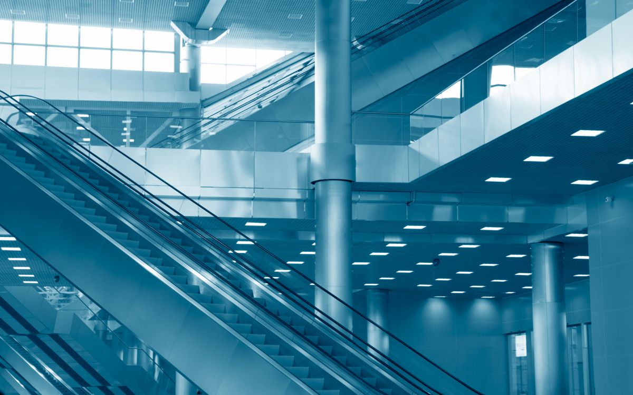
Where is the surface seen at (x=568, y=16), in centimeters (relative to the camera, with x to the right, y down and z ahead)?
(439, -316, 1314)

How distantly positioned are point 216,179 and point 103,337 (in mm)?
4694

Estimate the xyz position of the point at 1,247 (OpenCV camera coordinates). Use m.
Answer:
(-10.52, 1.68, 25.19)

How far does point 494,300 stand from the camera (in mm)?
40312

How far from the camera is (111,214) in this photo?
14336mm

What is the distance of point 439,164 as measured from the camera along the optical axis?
55.7 ft

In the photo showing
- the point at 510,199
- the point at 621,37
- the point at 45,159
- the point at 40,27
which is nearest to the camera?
the point at 621,37

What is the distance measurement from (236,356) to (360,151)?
27.6ft

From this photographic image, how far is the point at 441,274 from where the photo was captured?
30.8 m

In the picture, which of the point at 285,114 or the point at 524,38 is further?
the point at 285,114

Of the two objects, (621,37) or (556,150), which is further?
(556,150)

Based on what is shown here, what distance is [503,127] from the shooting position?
1437 centimetres

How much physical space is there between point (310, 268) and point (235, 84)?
34.6 feet

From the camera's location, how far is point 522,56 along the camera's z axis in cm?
1488

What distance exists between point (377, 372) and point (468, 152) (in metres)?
5.24

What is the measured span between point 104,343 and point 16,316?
3.70 meters

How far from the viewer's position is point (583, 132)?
14.2m

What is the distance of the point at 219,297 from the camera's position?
1305 cm

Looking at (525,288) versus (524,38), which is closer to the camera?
(524,38)

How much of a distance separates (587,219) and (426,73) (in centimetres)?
879

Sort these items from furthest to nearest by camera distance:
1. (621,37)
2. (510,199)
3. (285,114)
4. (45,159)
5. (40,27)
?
(40,27) → (285,114) → (510,199) → (45,159) → (621,37)

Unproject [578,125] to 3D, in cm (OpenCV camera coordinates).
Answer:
(480, -132, 1379)

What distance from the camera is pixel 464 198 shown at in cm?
1994
